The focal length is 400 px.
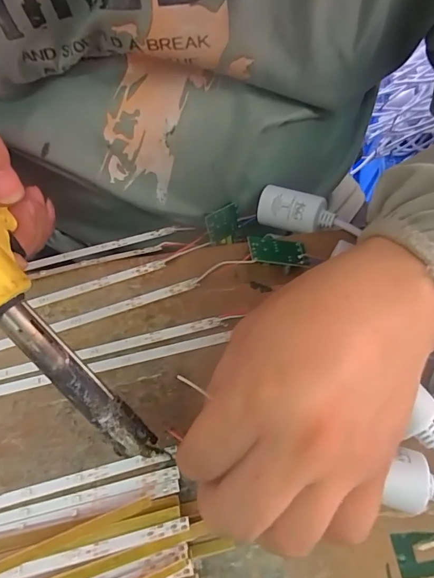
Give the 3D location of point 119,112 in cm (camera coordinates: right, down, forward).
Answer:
(-6.3, -11.3, 25.3)

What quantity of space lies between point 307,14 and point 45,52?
151mm

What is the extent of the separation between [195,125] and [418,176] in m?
0.14

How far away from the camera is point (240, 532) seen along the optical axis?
153mm

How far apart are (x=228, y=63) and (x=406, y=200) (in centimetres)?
12.4

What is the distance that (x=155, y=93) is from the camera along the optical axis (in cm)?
25.3

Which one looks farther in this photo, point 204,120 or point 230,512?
point 204,120

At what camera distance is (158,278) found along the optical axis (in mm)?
259

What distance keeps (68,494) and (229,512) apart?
0.10 metres

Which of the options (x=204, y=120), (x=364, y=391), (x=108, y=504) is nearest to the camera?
(x=364, y=391)

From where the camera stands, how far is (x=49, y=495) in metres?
0.21

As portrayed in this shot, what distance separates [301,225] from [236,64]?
0.11 meters

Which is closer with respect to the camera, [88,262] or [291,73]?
[291,73]

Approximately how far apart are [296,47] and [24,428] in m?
0.26

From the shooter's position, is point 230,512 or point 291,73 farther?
point 291,73

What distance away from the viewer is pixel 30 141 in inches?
10.47

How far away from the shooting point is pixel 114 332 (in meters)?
0.24

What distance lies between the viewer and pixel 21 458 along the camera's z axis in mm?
214

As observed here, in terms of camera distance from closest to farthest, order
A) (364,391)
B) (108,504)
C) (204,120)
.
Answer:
(364,391), (108,504), (204,120)

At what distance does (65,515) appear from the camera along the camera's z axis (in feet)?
0.66

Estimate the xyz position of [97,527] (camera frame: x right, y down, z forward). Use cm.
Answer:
(-5.5, 10.9, 18.7)

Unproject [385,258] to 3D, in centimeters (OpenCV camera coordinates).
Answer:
(7.3, -1.3, 17.2)

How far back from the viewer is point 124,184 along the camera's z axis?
0.27 metres
